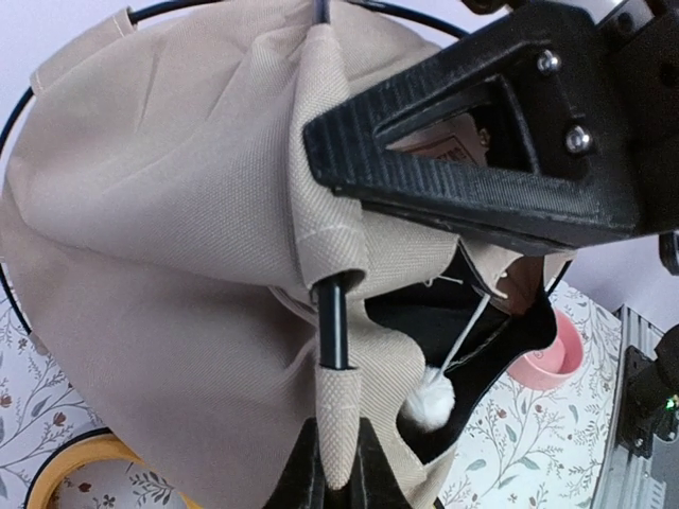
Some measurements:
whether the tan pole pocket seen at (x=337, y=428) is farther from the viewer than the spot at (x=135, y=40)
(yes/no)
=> no
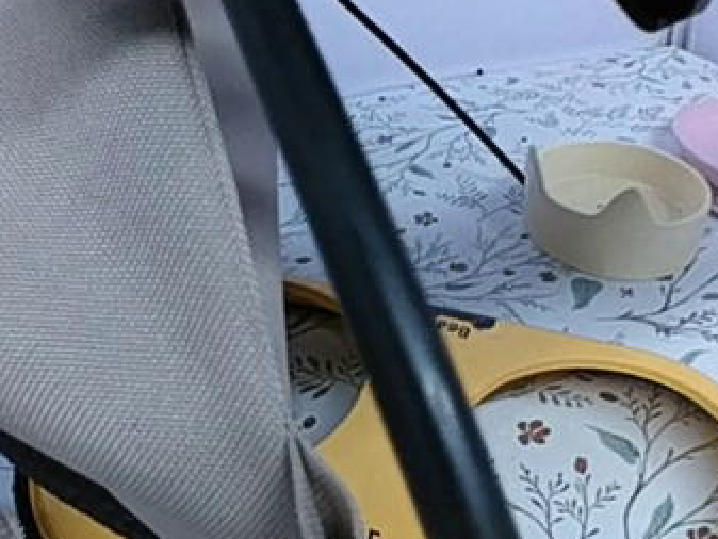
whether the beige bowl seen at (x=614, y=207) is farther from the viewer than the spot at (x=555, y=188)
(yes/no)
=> no
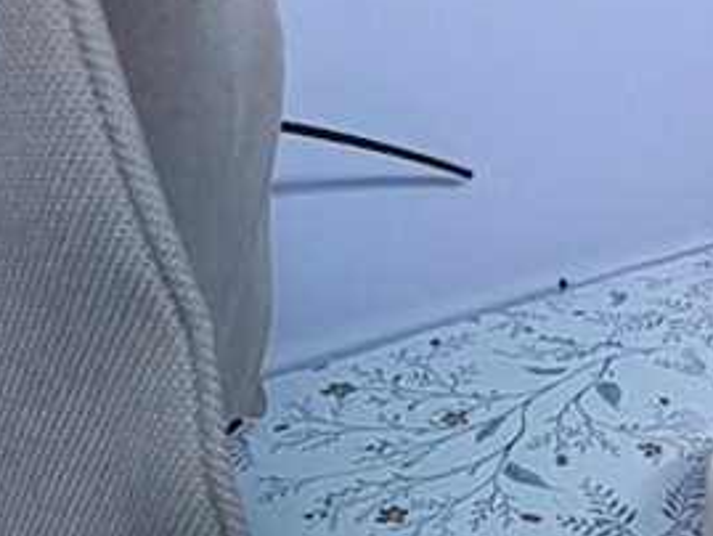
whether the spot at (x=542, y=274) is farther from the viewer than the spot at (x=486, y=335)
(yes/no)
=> yes
